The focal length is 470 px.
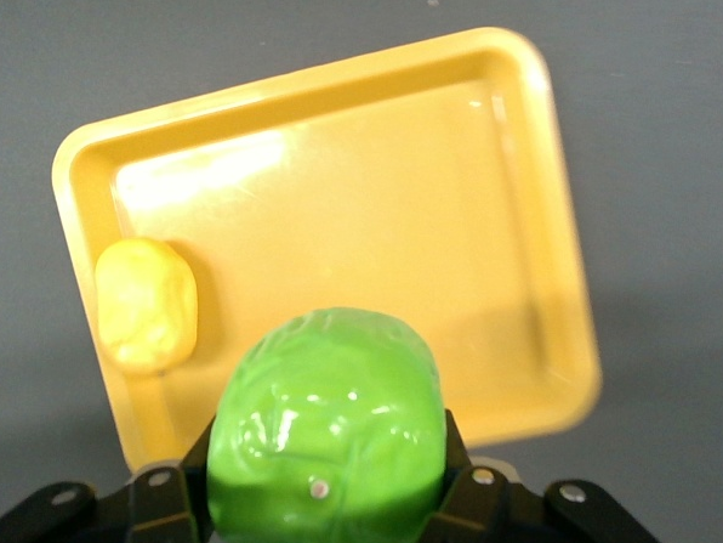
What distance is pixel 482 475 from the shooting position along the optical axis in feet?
0.374

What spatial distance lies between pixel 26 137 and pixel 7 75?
45mm

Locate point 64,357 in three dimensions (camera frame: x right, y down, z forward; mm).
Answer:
(-224, 65, 347)

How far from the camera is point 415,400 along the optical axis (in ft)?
0.391

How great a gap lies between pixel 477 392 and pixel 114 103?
332 mm

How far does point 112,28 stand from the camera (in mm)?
326

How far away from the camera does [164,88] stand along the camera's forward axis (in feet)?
1.077

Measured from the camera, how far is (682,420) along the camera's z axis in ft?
1.100

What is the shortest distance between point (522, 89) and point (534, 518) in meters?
0.265

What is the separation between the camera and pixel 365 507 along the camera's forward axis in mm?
110

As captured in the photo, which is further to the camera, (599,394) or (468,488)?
(599,394)

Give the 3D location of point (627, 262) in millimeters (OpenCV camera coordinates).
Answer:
(185, -6, 327)

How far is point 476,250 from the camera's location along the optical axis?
1.079 ft

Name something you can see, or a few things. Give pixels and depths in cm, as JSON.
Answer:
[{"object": "tray", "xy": [364, 220], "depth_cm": 33.1}, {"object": "bright green apple", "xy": [326, 434], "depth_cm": 11.1}]

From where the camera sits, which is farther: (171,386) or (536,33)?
(171,386)

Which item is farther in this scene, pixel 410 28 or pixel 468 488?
pixel 410 28

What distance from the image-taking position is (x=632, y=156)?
1.053 feet

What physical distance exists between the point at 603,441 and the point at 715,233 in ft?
0.539
